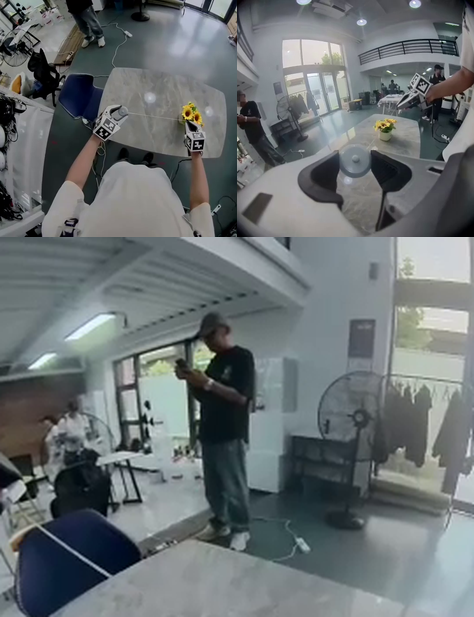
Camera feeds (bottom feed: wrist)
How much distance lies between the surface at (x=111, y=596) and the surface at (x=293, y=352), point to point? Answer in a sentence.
The distance is about 3.52 m.
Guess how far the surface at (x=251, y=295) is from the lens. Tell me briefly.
Maybe 3.81 m.
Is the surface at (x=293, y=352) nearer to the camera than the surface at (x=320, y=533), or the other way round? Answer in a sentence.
That's the surface at (x=320, y=533).
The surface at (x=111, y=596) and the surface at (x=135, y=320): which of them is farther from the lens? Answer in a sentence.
The surface at (x=135, y=320) is more distant.
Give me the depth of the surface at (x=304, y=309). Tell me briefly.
Depth: 3.48 m.
